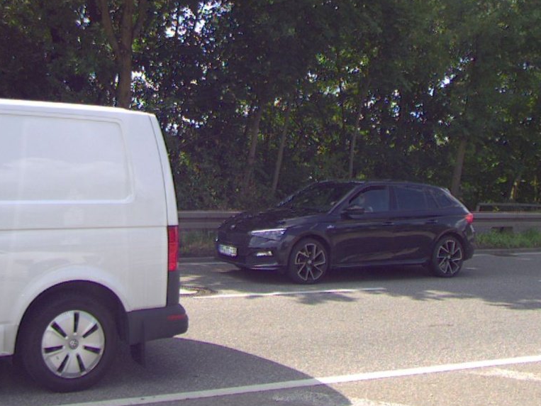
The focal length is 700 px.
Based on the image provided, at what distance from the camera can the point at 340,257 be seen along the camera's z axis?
10.4 meters

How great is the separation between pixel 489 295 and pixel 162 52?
1183 cm

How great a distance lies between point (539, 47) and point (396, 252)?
1184 centimetres

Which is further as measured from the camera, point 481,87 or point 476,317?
point 481,87

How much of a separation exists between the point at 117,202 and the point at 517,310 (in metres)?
5.43

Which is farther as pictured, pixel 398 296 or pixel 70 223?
pixel 398 296

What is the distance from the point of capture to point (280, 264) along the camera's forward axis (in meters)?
11.5

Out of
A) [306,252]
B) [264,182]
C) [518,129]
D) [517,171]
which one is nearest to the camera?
[306,252]

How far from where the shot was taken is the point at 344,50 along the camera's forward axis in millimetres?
26430

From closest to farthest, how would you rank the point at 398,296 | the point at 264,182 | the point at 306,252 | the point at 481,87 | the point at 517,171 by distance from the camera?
1. the point at 398,296
2. the point at 306,252
3. the point at 264,182
4. the point at 481,87
5. the point at 517,171

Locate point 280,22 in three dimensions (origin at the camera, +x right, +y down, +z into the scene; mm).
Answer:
(163, -3366, 13671)

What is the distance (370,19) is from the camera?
14.4 meters

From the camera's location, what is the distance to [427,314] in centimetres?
793

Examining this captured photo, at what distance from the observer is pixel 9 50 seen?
1742cm

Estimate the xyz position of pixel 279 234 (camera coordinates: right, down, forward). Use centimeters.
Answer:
(10, 43, 1023)

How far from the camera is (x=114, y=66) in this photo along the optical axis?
1533 cm

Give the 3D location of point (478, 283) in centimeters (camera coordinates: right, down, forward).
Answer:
(284, 107, 1049)

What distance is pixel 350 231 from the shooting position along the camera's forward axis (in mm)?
10661

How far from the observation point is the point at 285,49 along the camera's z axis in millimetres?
15390

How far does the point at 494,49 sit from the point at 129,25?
35.0 ft

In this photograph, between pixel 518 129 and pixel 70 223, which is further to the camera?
pixel 518 129

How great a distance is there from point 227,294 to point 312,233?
2115mm

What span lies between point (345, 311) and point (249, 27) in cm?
951
